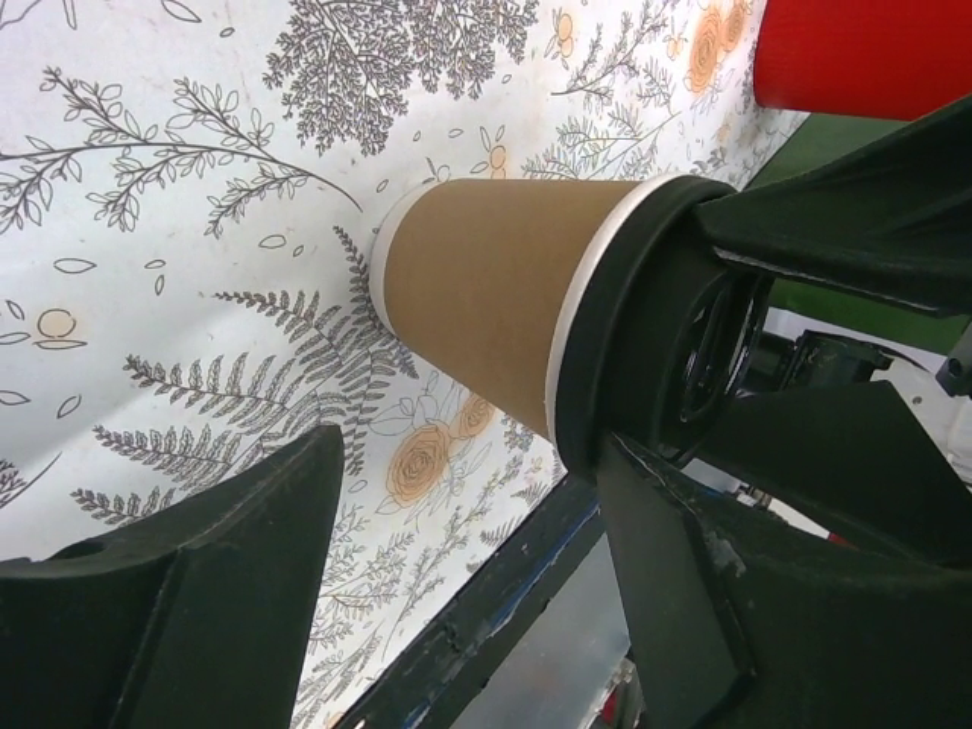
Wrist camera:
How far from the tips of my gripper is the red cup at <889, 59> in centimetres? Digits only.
39.6

